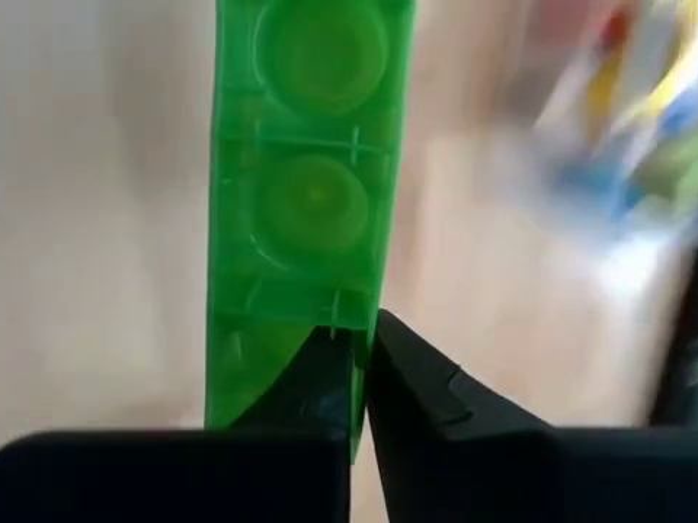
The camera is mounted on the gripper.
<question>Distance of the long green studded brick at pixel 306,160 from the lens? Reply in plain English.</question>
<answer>The long green studded brick at pixel 306,160 has a depth from the camera of 0.09 meters.</answer>
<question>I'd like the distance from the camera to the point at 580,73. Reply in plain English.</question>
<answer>Measured from the camera, the point at 580,73 is 0.22 meters away.</answer>
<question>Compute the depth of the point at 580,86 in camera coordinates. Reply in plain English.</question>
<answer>The distance between the lens and the point at 580,86 is 0.22 meters.</answer>
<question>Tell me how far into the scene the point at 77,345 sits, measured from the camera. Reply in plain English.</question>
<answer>The distance from the camera to the point at 77,345 is 0.20 meters.</answer>
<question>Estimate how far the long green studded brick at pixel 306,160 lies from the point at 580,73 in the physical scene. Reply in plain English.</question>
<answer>Measured point to point, the point at 580,73 and the long green studded brick at pixel 306,160 are 0.19 meters apart.</answer>
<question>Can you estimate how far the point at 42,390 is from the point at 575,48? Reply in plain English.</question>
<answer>Going straight from the point at 575,48 to the point at 42,390 covers 0.28 meters.</answer>
